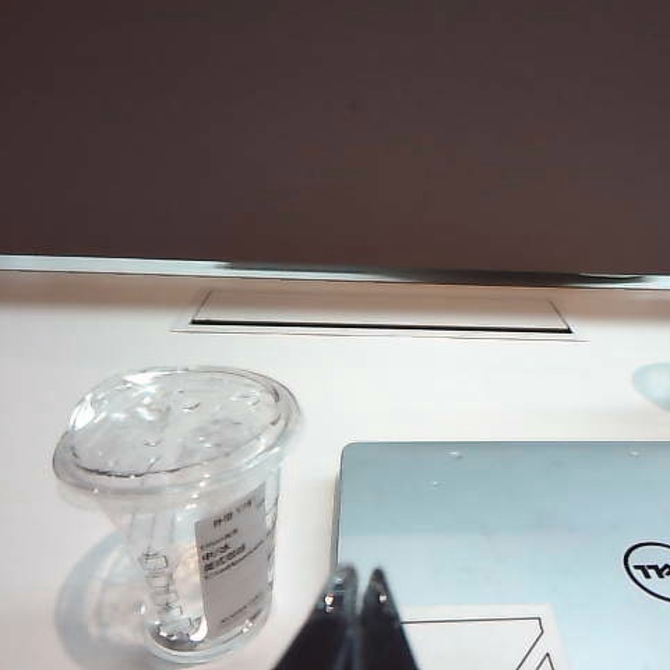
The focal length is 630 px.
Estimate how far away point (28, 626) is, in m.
0.288
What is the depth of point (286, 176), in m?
0.675
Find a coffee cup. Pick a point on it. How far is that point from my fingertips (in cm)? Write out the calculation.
Where the fingertips would meet: pixel (361, 590), depth ~ 9.5 cm
Coffee cup: pixel (177, 510), depth ~ 22.6 cm
Forward = object depth - fingertip depth = 22.6 - 9.5 = 13.1 cm
Right of the fingertips ~ -7.8 cm
Down from the fingertips ~ 2.4 cm
Distance = sqrt(forward**2 + right**2 + down**2) = sqrt(13.1**2 + (-7.8)**2 + 2.4**2) = 15.4 cm
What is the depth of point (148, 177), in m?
0.666
